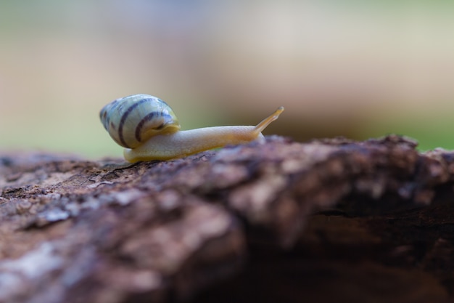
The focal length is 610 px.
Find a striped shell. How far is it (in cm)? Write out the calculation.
Position in the image: (138, 119)
Opposite edges: (101, 120), (176, 118)
Size in pixels = √((176 − 101)² + (120 − 118)²) = 75 px
True size ≈ 1.6 cm
Distance = focal length × true size / size in pixels = 610 × 1.6 / 75 = 13.0 cm
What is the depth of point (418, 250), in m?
0.096
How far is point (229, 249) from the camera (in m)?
0.077
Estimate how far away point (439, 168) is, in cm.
8.8
